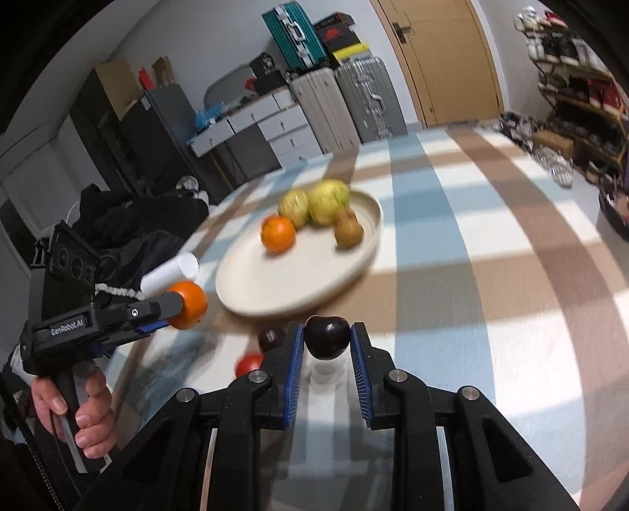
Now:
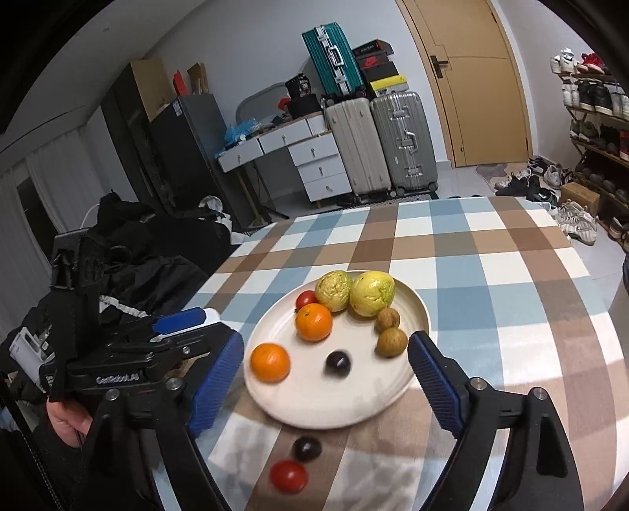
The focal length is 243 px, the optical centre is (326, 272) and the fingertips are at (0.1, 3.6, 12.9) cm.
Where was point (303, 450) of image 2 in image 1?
[267, 337]
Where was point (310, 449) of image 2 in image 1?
[275, 338]
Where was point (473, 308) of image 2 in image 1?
[429, 205]
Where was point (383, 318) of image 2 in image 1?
[339, 216]
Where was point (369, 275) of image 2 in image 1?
[323, 184]
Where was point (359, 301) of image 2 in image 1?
[315, 205]
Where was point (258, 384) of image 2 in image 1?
[229, 294]
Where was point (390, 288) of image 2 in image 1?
[344, 191]
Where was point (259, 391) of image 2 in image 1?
[228, 299]
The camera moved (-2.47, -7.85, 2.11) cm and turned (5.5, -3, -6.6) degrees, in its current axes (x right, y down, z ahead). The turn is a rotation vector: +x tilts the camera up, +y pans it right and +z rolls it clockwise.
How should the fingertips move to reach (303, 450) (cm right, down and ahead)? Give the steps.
Match in image 1: (267, 337)
Lens distortion: too large to triangulate
Depth by eye: about 15.3 cm
Right of the camera: about -1.8 cm
Down from the camera: about 14.0 cm
Offset = (right, down, depth) - fingertips = (-1.8, 14.0, 15.3) - (0.1, 3.6, 12.9) = (-1.9, 10.4, 2.4) cm
Between the fingers? no
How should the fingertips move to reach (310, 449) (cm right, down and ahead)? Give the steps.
Match in image 1: (275, 338)
Lens distortion: too large to triangulate
Depth by eye: about 15.5 cm
Right of the camera: about -1.3 cm
Down from the camera: about 14.0 cm
Offset = (right, down, depth) - fingertips = (-1.3, 14.0, 15.5) - (0.1, 3.6, 12.9) = (-1.4, 10.4, 2.6) cm
Between the fingers? no
